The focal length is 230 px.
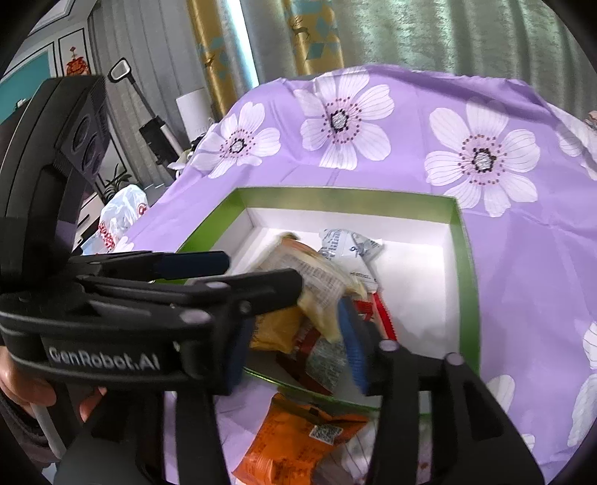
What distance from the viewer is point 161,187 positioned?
183.2cm

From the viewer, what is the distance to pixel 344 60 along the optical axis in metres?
0.678

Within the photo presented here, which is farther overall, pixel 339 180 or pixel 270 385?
pixel 339 180

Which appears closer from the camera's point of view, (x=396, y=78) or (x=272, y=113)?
(x=396, y=78)

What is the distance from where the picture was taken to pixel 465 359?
0.103 m

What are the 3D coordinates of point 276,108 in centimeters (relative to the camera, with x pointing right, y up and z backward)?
(-5.6, 32.8, -48.5)

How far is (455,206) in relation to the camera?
18.9cm

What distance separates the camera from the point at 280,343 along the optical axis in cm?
14.9

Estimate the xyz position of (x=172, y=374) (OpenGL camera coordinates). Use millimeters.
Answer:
(-36, -37, -50)

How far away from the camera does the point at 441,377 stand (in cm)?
6.3

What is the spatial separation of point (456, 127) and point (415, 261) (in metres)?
0.286

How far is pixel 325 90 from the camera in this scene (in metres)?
0.404

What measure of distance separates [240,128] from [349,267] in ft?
1.750

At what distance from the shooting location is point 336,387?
0.157 meters

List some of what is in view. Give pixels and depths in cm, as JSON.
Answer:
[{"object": "yellow-orange packet", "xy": [276, 332], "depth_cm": 15.1}, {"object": "orange packet", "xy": [299, 440], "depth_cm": 9.5}, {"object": "red packet", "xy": [377, 309], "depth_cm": 19.4}, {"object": "box", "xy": [335, 196], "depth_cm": 24.8}, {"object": "white plastic bag", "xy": [119, 220], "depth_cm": 62.4}]

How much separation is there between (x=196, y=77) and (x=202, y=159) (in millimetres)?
897

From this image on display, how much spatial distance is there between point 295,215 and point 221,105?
1.062 meters

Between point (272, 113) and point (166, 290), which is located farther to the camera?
point (272, 113)
